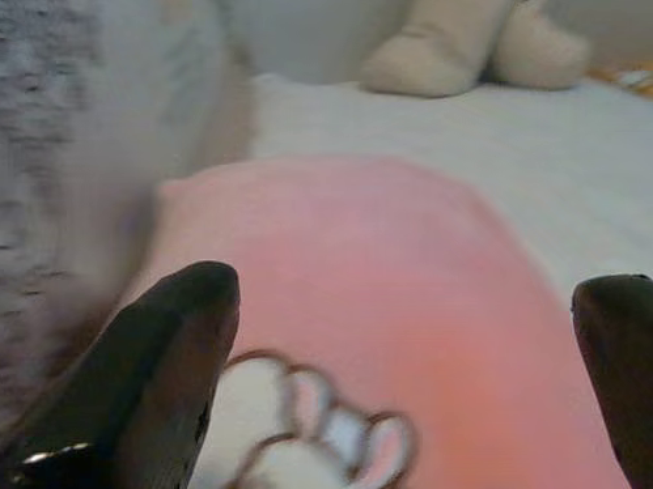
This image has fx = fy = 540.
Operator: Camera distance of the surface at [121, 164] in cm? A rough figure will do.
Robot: 34 centimeters
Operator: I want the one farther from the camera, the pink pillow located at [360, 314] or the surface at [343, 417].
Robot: The pink pillow located at [360, 314]
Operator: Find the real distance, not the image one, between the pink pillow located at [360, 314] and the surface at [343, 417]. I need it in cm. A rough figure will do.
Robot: 5 centimeters
